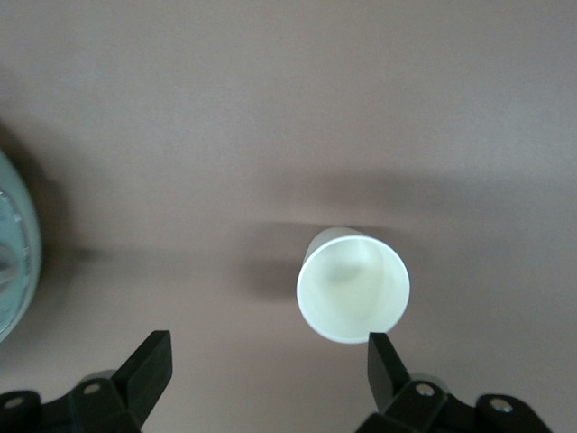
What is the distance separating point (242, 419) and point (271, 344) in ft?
0.292

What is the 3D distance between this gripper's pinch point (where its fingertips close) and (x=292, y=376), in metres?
0.199

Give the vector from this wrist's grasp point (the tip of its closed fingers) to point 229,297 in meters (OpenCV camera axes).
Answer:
(-0.047, 0.009, 0.161)

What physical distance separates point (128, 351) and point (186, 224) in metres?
0.141

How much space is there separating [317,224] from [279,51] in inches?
5.83

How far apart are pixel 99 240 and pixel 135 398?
0.236 meters

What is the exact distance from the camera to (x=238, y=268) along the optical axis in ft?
1.051

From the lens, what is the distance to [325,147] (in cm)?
30.0

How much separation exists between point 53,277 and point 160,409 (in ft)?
0.541

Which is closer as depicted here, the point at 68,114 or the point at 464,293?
the point at 68,114

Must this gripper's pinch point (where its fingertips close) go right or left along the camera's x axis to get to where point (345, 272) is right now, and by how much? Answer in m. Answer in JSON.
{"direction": "right", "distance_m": 0.060}

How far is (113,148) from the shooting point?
0.985 ft

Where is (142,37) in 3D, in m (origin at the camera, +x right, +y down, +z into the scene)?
(-0.121, -0.150, 0.284)

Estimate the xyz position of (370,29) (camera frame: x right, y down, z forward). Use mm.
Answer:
(65, -156, 282)

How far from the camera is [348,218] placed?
31.2 centimetres

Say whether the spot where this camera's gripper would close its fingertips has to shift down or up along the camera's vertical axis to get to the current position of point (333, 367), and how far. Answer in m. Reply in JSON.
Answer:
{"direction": "down", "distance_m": 0.081}

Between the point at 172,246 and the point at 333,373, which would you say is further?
the point at 333,373

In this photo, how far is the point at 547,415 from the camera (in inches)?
13.72

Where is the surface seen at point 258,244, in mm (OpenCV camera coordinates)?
(-30, 22, 316)

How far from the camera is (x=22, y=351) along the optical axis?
1.101ft

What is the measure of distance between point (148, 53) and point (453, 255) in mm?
318

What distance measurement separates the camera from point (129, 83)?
29.0 centimetres

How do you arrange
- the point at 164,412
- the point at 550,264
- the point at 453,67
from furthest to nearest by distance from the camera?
1. the point at 164,412
2. the point at 550,264
3. the point at 453,67

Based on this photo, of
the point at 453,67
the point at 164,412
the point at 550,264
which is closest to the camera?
the point at 453,67

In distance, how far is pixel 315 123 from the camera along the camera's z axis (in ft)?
0.972

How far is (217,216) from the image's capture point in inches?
12.26

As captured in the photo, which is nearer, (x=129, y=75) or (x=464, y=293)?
(x=129, y=75)
